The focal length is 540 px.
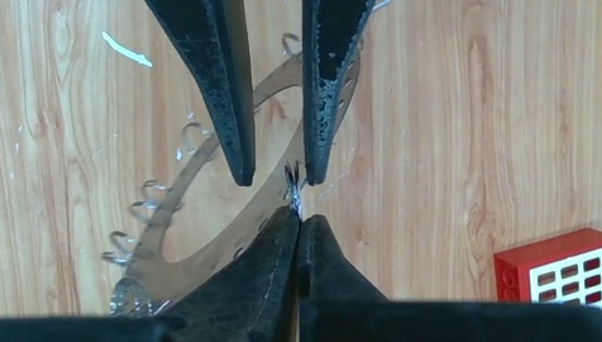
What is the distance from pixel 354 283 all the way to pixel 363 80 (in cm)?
30.1

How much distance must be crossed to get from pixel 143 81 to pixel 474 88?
0.238m

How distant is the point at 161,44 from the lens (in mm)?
340

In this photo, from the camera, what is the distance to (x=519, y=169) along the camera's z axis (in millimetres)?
426

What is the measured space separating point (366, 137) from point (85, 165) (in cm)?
18.7

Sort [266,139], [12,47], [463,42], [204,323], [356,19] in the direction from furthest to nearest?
1. [463,42]
2. [266,139]
3. [12,47]
4. [356,19]
5. [204,323]

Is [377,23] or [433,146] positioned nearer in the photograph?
[377,23]

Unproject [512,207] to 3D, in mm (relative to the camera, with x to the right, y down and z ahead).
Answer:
(170, 29, 429)

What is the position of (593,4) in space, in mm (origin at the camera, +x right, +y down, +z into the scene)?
(236, -134, 422)

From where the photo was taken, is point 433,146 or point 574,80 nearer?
point 433,146

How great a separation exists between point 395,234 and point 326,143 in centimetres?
28.6

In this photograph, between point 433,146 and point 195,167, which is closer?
point 195,167

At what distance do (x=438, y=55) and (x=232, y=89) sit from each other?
12.03 inches

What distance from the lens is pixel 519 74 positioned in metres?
0.413

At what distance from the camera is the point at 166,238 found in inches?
14.16

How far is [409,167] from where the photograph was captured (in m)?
0.399

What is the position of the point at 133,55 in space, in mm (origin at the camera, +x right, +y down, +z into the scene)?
(-103, -72, 337)

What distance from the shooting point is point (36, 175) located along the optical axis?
1.093 feet

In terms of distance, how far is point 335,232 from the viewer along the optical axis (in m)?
0.392

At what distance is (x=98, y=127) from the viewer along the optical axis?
0.338 metres

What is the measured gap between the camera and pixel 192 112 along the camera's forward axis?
0.352 meters

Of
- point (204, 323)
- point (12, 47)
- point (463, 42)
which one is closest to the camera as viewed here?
point (204, 323)

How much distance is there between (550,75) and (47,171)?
0.371 meters
